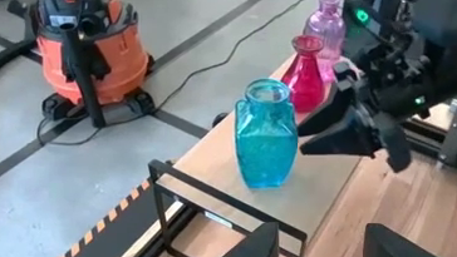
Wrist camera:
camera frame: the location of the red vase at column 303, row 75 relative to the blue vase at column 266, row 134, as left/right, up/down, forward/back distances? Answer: right: 0.042 m, up: 0.097 m, forward: 0.155 m
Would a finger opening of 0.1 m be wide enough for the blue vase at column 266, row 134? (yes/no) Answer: yes
